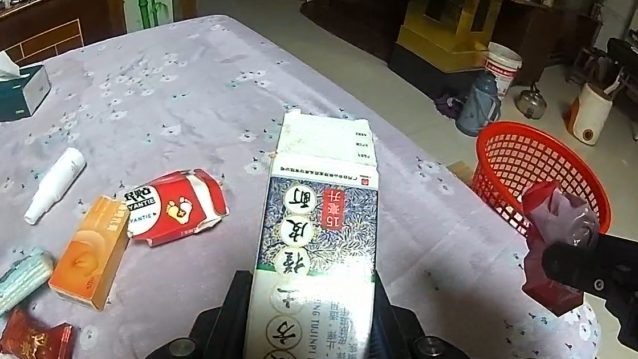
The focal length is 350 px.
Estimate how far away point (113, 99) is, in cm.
45.0
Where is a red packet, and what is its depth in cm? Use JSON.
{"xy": [177, 204], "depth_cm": 28.9}
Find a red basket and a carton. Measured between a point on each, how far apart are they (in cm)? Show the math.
Red basket: pixel (516, 156), depth ~ 44.9 cm
Carton: pixel (310, 305), depth ~ 9.2 cm
Offset across the image ~ 31.7 cm
Depth offset = 44.9 - 9.2 = 35.7 cm
Total distance = sqrt(offset across the image**2 + depth offset**2) = sqrt(31.7**2 + 35.7**2) = 47.7 cm
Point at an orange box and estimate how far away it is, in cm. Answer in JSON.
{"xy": [82, 277], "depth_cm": 22.6}
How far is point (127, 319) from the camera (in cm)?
23.1
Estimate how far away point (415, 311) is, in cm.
25.6
